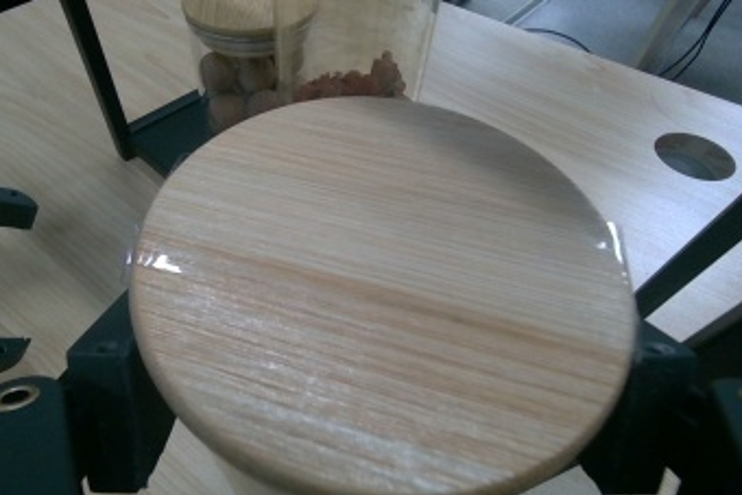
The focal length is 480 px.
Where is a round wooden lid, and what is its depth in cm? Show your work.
Position in the image: (383, 310)
Opposite edges: (141, 245), (628, 367)
Span in the image = √((628 - 141)² + (367 - 245)²) = 502 px
Actual span ≈ 7.1 cm
Distance from the camera = focal length × actual span / span in the image = 480 × 7.1 / 502 = 6.8 cm
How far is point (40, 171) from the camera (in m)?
0.292
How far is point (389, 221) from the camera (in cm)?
7.6
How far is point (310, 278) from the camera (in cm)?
7.0
